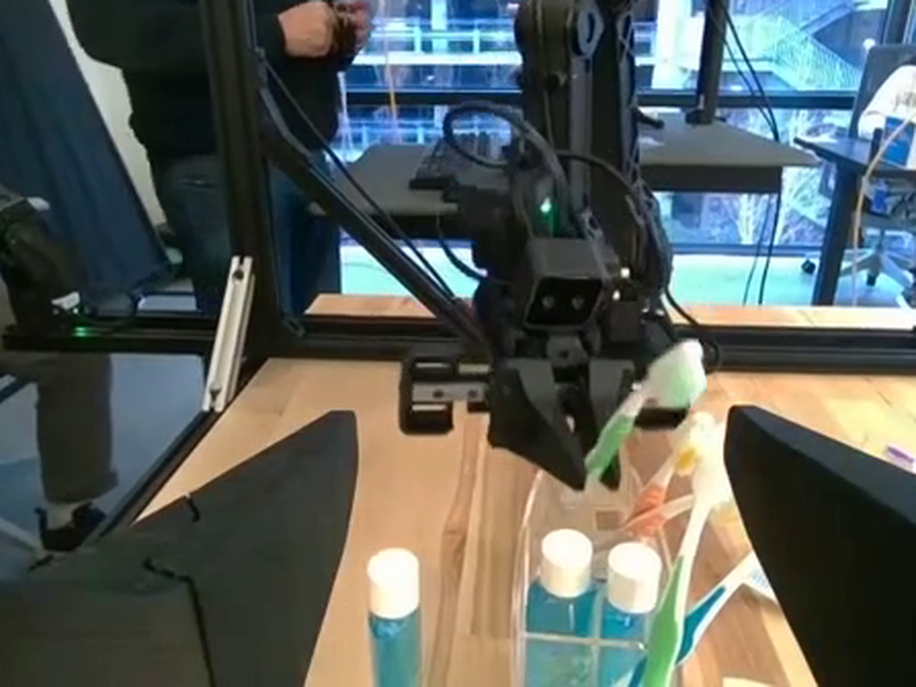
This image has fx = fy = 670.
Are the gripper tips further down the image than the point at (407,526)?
No.

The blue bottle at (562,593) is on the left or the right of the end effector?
For the blue bottle at (562,593), it's right.

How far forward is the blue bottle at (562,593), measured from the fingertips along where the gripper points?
13.2cm from the fingertips.

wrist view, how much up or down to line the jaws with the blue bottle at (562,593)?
Estimate: 15.8cm down.

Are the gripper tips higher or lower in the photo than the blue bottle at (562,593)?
In the photo, the gripper tips appear higher than the blue bottle at (562,593).

